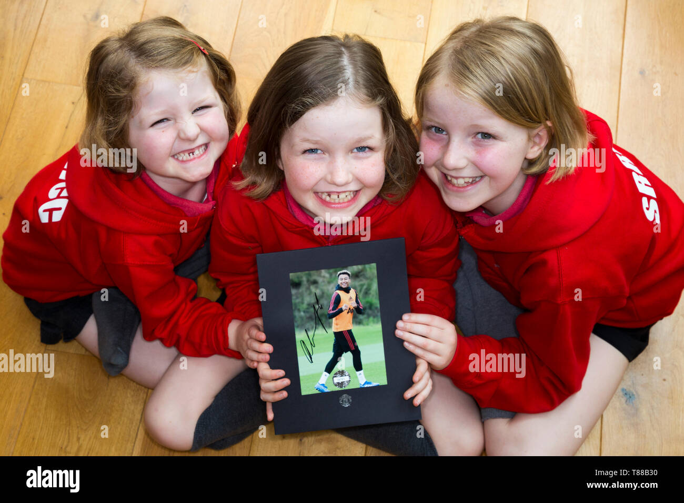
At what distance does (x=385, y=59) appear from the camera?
5.47 feet

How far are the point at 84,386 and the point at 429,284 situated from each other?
0.80 meters

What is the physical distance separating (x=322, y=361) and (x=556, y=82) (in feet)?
2.11

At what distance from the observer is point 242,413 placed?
4.30ft

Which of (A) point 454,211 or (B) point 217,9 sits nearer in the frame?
(A) point 454,211

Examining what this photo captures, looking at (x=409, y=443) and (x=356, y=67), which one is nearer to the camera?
(x=356, y=67)

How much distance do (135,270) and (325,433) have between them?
545 millimetres

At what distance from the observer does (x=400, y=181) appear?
1.16m

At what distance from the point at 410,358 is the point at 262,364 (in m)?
0.28

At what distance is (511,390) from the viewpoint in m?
1.25

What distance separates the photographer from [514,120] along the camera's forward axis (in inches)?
40.1

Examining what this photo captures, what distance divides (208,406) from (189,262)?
0.33 meters

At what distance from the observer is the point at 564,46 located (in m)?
1.67

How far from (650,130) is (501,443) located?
876mm

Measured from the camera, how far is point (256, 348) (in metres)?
1.19

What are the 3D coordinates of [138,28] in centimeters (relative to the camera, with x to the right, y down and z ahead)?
(-36, -40, 113)

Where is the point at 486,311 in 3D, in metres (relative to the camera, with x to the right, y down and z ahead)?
(0.32, 0.13, 1.38)

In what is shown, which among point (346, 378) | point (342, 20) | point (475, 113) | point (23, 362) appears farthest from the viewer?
point (342, 20)

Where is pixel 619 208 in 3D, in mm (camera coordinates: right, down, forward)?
(482, -75, 1098)

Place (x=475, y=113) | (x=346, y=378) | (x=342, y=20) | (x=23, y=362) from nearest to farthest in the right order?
1. (x=475, y=113)
2. (x=346, y=378)
3. (x=23, y=362)
4. (x=342, y=20)

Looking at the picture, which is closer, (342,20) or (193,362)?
(193,362)

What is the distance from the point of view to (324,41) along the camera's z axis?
3.41 feet

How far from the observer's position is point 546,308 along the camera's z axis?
1.14m
